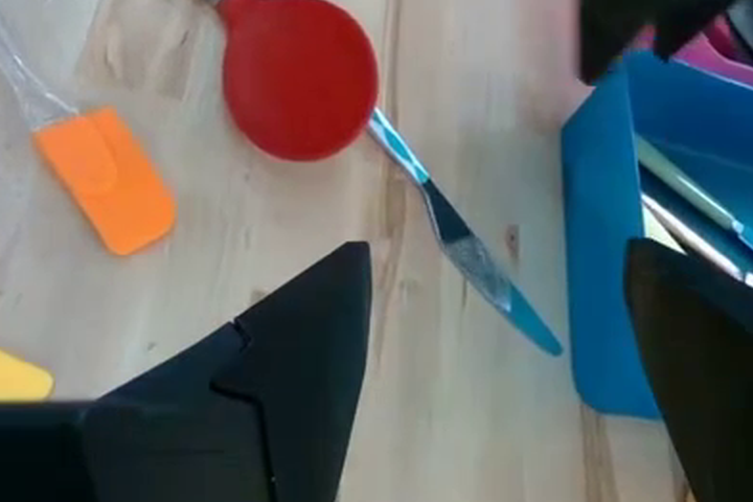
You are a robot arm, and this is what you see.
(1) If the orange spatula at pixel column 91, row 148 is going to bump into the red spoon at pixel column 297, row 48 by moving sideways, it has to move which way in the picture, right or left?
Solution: right
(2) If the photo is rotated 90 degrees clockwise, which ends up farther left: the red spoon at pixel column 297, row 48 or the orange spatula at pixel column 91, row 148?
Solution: the orange spatula
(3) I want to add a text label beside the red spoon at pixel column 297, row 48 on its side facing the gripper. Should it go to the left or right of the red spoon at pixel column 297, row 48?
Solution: right
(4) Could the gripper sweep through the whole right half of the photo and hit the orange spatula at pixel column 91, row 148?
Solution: no
